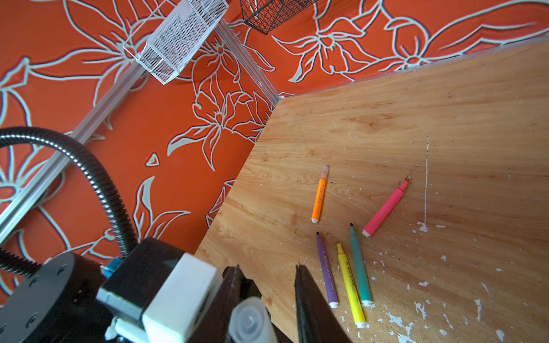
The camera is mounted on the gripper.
With 12 o'clock as straight ahead, which is closer to the direction of the pink pen @ (x=380, y=216) for a viewer at the camera looking where it looks: 9 o'clock or 3 o'clock?
[A] 9 o'clock [B] 3 o'clock
B
If the left side of the image is trimmed away right up to the gripper, is the pink pen @ (x=380, y=216) removed?
[A] yes [B] no
B
Would pushing the yellow pen @ (x=359, y=318) toward the gripper mean moving it rightward in the camera's view?
[A] no [B] yes
A
If a vertical line swept across the image from left to right, which would it hit last: the pen cap @ (x=250, y=326) or the green pen @ (x=355, y=243)?
[A] the pen cap [B] the green pen
B
Suppose the yellow pen @ (x=359, y=318) and the pen cap @ (x=250, y=326) swapped positions. From the camera's view, which side of the yellow pen @ (x=359, y=318) would the pen cap @ (x=250, y=326) sit on, left or right?
[A] right [B] left
A
